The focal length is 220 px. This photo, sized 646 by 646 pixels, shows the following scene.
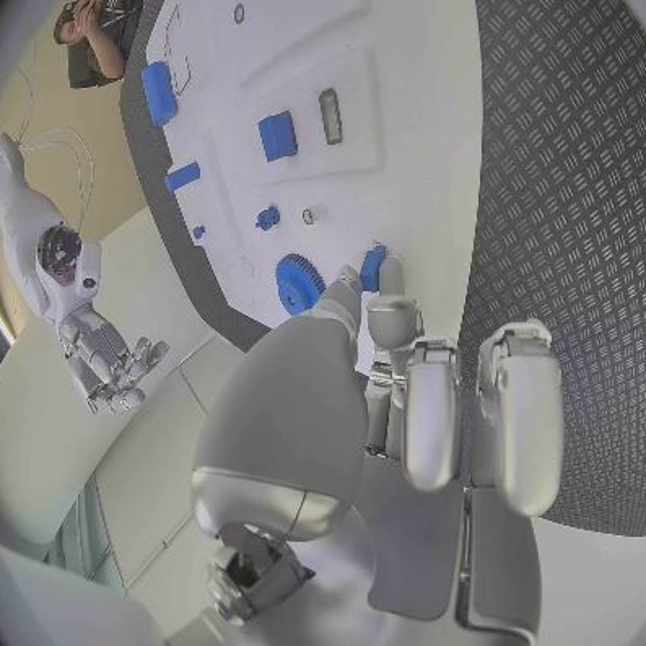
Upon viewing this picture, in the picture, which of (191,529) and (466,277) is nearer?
(466,277)

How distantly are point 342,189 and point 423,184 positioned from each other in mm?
51

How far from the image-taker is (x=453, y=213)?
0.094m

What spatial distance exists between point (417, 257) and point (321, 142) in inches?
3.13

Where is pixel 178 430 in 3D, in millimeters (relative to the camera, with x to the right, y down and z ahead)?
(-887, 507, 1123)

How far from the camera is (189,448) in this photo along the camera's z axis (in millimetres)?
1035

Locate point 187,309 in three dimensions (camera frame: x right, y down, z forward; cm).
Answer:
(-101.3, -8.1, 149.1)

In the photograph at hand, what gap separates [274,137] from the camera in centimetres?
11.3

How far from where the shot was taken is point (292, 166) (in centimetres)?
13.8

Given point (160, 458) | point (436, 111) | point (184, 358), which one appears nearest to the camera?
point (436, 111)

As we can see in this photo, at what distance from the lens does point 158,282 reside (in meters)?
1.273

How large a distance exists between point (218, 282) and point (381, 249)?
1.130 feet

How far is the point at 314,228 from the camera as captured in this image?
16.3 centimetres

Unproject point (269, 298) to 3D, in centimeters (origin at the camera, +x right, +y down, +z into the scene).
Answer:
(-6.9, -2.5, 28.0)

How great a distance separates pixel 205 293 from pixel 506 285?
0.562 metres

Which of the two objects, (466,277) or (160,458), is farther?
(160,458)

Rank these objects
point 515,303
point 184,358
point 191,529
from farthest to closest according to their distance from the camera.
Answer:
point 184,358 → point 191,529 → point 515,303

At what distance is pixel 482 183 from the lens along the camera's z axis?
82 millimetres

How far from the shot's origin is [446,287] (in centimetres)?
11.7

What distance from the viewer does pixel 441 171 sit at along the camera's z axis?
0.284 ft

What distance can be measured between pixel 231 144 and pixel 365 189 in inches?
5.33

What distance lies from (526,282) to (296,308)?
0.581ft

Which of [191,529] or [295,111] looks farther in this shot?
[191,529]
